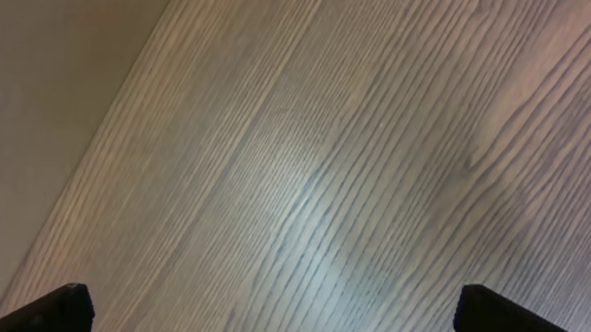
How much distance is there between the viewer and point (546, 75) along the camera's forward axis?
1.187 feet

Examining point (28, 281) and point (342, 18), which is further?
point (28, 281)

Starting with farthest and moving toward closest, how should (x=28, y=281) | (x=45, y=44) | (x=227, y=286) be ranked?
1. (x=28, y=281)
2. (x=227, y=286)
3. (x=45, y=44)

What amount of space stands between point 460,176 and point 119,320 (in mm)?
387

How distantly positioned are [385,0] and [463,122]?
0.145 m

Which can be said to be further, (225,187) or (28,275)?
(28,275)

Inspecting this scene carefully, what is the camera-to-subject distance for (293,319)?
14.94 inches

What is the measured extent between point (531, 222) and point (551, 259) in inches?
1.34

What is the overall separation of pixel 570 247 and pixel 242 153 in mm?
309

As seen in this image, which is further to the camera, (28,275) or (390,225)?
(28,275)

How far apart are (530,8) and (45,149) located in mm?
503

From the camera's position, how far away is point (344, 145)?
1.272 ft

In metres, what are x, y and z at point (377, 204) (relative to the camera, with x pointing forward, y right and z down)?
(0.376, 0.078, 0.038)

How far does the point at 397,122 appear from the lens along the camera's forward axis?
0.381 m

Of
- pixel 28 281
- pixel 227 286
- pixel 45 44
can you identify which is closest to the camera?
pixel 45 44

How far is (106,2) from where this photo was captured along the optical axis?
1.216ft

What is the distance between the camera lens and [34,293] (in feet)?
1.434

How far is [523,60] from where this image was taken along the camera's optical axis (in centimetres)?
36.6

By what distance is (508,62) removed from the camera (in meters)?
0.369

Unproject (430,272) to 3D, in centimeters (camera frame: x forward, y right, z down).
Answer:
(36.2, 12.4, 9.8)

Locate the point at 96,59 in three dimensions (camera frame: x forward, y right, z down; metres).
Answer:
(0.392, -0.212, -0.113)

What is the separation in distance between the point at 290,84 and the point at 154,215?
0.682 feet

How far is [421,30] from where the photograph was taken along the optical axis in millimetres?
386
